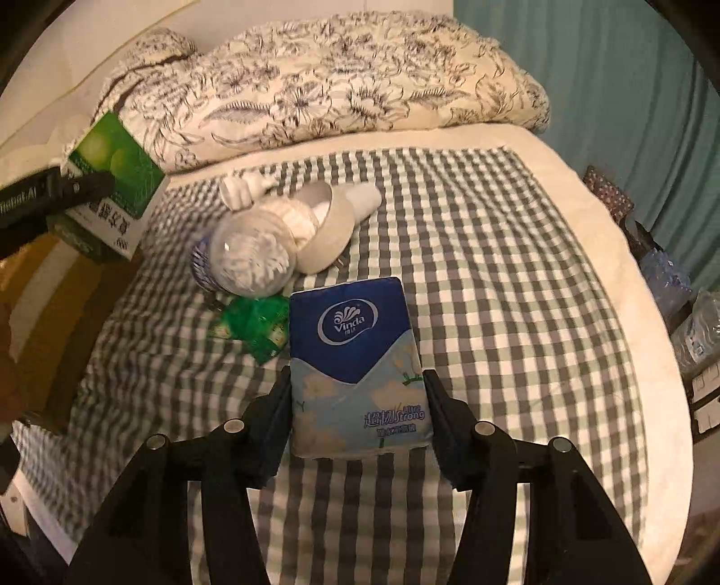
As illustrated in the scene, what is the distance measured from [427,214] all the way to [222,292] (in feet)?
0.717

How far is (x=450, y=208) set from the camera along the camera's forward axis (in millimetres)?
270

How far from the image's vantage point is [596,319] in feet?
0.552

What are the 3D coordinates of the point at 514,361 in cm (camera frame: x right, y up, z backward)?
(11.0, -4.2, -17.3)

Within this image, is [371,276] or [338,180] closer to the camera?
[371,276]

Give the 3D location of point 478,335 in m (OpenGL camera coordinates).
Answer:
(0.087, -0.025, -0.190)

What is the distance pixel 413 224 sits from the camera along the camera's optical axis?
26.5cm

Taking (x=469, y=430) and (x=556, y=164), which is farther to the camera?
(x=556, y=164)

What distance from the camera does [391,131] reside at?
426mm

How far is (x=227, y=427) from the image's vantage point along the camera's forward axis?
0.236 feet

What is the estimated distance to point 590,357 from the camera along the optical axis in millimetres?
156

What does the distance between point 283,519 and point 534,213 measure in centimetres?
35.7

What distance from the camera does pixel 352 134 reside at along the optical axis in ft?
1.392

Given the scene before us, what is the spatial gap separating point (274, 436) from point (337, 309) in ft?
0.191

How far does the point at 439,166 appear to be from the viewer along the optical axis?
12.60 inches

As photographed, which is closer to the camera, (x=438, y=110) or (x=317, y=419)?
(x=317, y=419)

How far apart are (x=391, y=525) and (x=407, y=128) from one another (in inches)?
21.10
